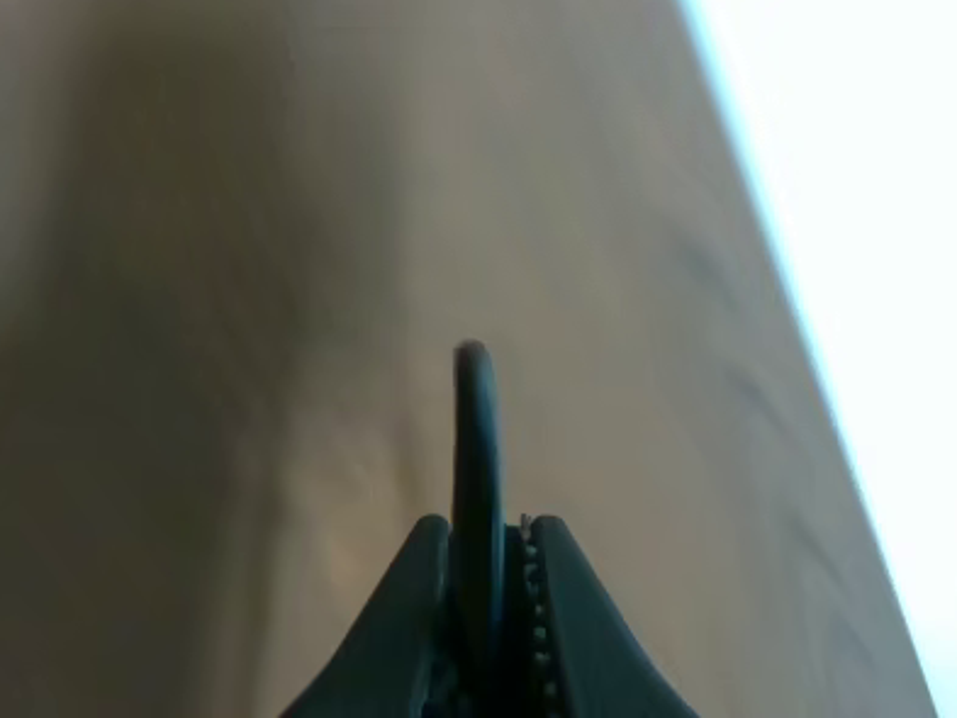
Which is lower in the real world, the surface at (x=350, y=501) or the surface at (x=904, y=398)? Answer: The surface at (x=350, y=501).
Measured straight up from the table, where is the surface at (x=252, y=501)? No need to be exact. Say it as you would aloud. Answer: Zero centimetres.
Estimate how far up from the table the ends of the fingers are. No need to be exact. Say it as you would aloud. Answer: Fifteen centimetres.
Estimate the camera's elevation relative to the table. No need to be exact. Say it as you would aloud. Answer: Twenty-two centimetres.
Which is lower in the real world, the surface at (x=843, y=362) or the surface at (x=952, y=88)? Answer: The surface at (x=843, y=362).
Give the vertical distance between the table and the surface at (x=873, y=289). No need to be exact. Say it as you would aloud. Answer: Six centimetres.
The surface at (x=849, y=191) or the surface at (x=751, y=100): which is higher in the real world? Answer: The surface at (x=849, y=191).
